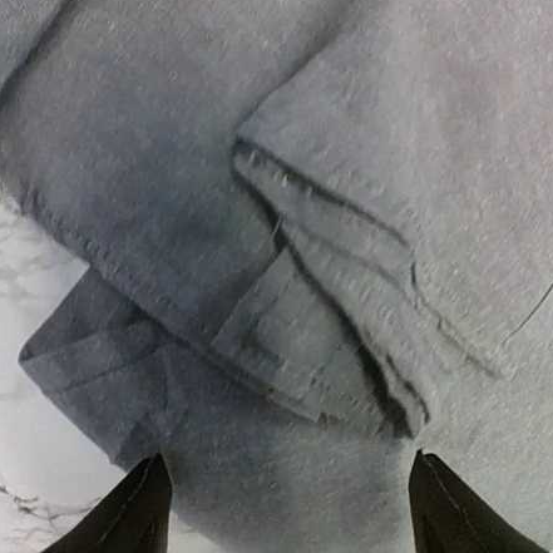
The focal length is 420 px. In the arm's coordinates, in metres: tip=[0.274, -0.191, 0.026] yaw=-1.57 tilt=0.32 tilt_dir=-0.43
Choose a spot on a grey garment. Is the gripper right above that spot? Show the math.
Grey garment: pixel (458, 161)
Going straight down, the gripper lands at: (282, 447)
Error right in the image ≈ 0.046 m
Error up in the image ≈ 0.076 m
Image right, in the arm's axes = (cos(yaw), sin(yaw)) = (cos(-1.57), sin(-1.57)) = (0.001, -1.000)
Image up, in the arm's axes = (-sin(yaw), cos(yaw)) = (1.000, 0.001)
Move = error right * image right + error up * image up = 0.046 * (0.001, -1.000) + 0.076 * (1.000, 0.001) = (0.076, -0.046) m
New position = tip + move = (0.274, -0.191) + (0.076, -0.046) = (0.350, -0.237) m
Distance to move = sqrt(0.076^2 + (-0.046)^2) = 0.089 m
Lined up (within 0.02 m)? 0.089 >= 0.02, so no
